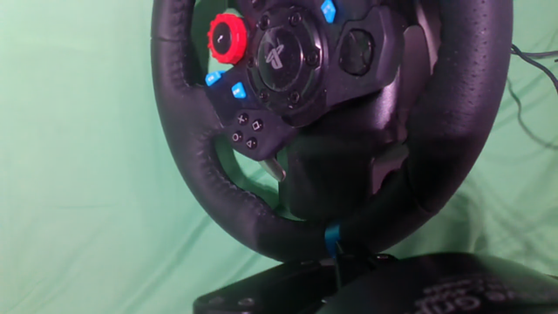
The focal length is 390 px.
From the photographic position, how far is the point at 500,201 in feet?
1.523

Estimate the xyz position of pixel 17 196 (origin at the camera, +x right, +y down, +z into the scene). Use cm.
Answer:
(-27.9, 4.0, 41.2)

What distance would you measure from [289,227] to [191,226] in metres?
0.188

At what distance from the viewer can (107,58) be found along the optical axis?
1.313ft

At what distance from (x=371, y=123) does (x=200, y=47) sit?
166 millimetres

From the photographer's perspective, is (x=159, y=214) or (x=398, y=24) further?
(x=159, y=214)

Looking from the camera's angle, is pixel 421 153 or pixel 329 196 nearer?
pixel 421 153

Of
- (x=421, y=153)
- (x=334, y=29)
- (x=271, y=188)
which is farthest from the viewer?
(x=271, y=188)

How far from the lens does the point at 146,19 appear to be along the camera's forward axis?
1.306 feet

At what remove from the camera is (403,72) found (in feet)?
0.759

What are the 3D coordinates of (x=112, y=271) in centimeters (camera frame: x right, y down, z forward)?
(-18.8, 12.3, 43.2)

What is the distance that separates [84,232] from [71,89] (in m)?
0.150

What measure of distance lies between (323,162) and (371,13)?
0.111 meters

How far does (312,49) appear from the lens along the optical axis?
9.24 inches

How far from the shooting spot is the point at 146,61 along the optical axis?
0.404 meters

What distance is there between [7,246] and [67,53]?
8.40 inches

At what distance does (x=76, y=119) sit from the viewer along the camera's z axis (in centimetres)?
40.6

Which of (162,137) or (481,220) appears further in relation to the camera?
(481,220)

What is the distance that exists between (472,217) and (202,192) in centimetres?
32.3

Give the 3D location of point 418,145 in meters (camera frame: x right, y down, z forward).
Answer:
(0.067, -0.007, 0.199)

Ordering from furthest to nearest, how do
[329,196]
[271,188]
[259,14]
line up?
[271,188] > [329,196] > [259,14]

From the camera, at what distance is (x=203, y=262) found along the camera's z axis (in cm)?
44.2

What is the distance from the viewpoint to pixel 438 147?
0.621 feet
